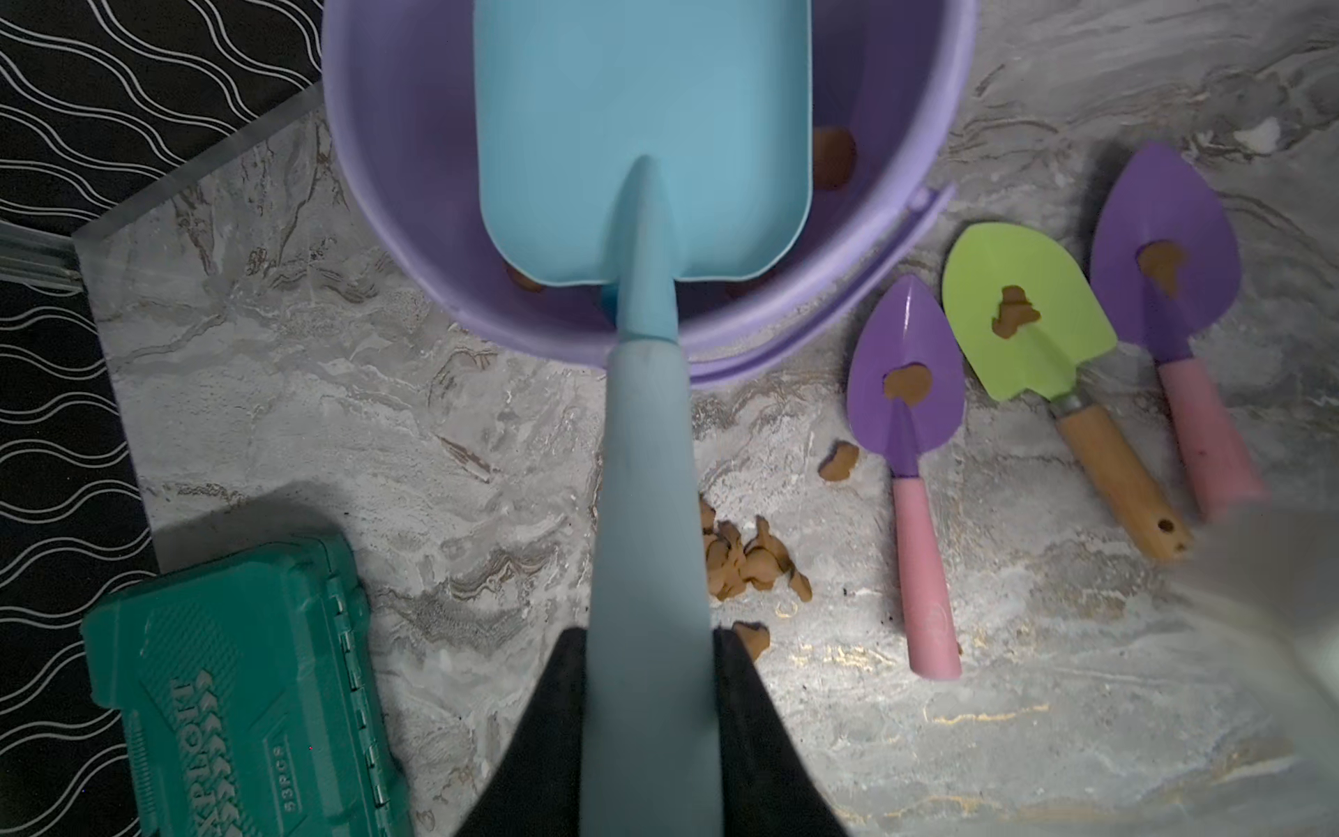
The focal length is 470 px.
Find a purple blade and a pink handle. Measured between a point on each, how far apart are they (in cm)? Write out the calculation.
Purple blade: at (909, 335), depth ≈ 28.5 cm
Pink handle: at (927, 614), depth ≈ 26.0 cm
Difference in the image plane ≈ 14.9 cm
Depth difference = 28.5 − 26.0 = 2.5 cm
Total distance = √(difference in the image plane² + depth difference²) = √(14.9² + 2.5²) = 15.1 cm
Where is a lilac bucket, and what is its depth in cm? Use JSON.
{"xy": [890, 50], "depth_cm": 16.0}
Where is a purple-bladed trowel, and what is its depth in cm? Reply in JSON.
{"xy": [1164, 271], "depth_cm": 27.0}
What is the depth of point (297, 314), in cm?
37.0
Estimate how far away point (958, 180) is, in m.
0.295
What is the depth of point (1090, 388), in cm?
27.9
